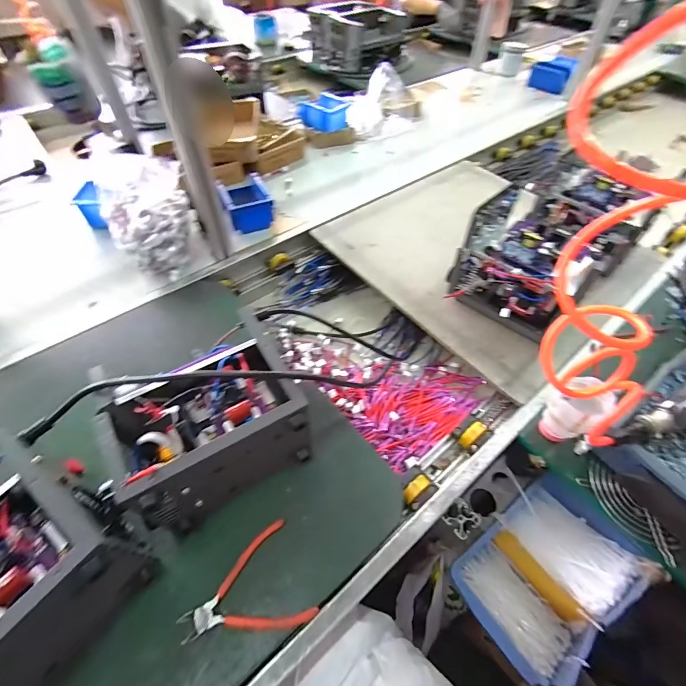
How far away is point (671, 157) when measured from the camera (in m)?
1.263

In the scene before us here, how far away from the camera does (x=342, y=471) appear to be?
498 millimetres

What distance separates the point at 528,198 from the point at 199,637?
37.83 inches

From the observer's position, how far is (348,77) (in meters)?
1.550

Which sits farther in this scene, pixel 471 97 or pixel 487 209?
pixel 471 97

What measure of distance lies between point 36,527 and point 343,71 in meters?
1.837

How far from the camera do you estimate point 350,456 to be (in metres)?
0.511

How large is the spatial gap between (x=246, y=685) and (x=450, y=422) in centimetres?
43.5

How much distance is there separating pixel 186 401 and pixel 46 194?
976 mm

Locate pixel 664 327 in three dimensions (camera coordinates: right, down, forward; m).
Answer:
(0.623, -0.031, 0.687)

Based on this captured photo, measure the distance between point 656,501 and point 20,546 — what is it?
2.501 ft

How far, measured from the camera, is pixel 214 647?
1.283 ft

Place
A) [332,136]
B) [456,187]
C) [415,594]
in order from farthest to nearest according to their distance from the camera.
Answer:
[332,136]
[456,187]
[415,594]

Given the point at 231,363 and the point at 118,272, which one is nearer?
the point at 231,363

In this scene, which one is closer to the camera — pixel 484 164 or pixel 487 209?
pixel 487 209

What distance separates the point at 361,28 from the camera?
4.659 feet

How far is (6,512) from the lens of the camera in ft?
1.137

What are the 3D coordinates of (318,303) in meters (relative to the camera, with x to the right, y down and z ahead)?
(-0.056, -0.092, 0.818)

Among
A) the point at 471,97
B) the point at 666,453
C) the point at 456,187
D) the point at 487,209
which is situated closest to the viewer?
the point at 666,453

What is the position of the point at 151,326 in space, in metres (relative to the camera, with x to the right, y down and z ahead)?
(-0.363, -0.031, 0.674)

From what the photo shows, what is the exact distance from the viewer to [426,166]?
1080 millimetres

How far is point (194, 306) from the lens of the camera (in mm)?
714

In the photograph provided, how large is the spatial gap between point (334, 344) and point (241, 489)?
35.7 cm
